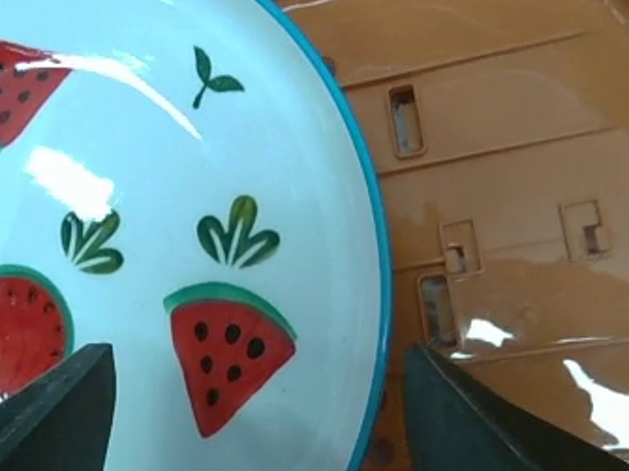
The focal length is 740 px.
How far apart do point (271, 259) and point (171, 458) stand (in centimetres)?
5.4

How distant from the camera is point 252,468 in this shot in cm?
16.9

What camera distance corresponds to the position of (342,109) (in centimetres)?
16.6

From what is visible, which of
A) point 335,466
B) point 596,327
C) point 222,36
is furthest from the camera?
point 596,327

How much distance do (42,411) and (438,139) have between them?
6.65 inches

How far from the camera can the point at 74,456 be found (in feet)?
0.369

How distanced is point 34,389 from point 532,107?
0.178m

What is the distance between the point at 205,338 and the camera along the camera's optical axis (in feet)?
0.586

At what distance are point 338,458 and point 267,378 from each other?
0.025 metres

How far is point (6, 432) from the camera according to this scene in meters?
0.092

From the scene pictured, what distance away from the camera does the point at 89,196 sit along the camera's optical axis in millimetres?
193

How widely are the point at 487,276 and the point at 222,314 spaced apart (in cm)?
9.1

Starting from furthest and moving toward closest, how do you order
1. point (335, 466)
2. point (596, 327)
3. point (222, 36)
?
1. point (596, 327)
2. point (222, 36)
3. point (335, 466)

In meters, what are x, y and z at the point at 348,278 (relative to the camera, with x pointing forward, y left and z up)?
(0.169, -0.007, -0.010)

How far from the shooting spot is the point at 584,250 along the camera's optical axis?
0.735 feet

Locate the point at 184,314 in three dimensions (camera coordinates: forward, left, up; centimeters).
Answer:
(18.1, 3.2, -2.0)

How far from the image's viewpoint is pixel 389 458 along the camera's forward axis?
0.737 feet

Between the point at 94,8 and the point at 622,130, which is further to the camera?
the point at 622,130

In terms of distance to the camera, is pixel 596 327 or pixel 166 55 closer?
pixel 166 55

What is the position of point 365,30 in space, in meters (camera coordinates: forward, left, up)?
(0.251, -0.017, 0.068)

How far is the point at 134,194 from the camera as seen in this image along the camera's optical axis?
7.49 inches

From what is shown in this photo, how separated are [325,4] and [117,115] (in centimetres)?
9.5

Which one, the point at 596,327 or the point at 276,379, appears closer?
the point at 276,379
